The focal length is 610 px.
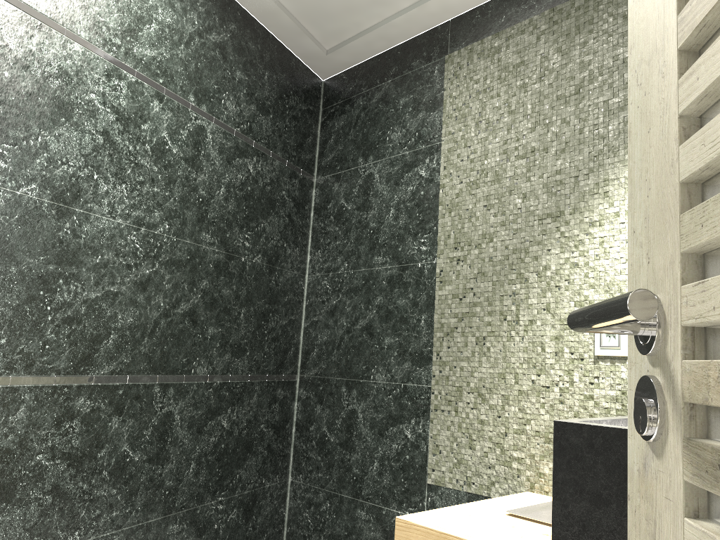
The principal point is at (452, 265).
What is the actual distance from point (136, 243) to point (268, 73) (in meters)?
1.24

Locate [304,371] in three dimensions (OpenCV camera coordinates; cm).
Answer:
(-81, 58, 334)

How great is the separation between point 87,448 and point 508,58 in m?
2.18

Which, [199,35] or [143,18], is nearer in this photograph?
[143,18]

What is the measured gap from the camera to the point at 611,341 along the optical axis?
2097mm

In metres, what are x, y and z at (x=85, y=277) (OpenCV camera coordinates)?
(-1.24, 0.04, 2.08)

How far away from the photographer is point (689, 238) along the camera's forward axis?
1.76 feet

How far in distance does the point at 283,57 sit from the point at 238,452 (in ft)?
6.60

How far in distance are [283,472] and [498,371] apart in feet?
4.92

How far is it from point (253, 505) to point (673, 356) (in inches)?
114

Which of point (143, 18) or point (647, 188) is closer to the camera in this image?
point (647, 188)

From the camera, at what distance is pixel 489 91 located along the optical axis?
2680 mm

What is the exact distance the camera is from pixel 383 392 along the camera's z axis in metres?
2.87

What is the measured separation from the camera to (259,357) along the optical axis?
3.03 metres

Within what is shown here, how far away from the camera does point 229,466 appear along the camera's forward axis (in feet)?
9.22

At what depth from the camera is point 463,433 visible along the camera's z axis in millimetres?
2500

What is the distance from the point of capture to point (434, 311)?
107 inches

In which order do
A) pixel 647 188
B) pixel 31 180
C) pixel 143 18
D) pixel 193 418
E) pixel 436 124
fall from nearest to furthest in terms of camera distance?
pixel 647 188 < pixel 31 180 < pixel 143 18 < pixel 193 418 < pixel 436 124

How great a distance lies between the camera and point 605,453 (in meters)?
1.39

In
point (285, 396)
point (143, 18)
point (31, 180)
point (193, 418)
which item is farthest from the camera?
point (285, 396)

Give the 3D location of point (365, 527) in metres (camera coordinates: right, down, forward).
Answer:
(-0.40, 1.20, 2.82)

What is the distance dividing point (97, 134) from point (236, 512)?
178 cm

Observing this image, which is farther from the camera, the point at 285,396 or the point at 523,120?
the point at 285,396
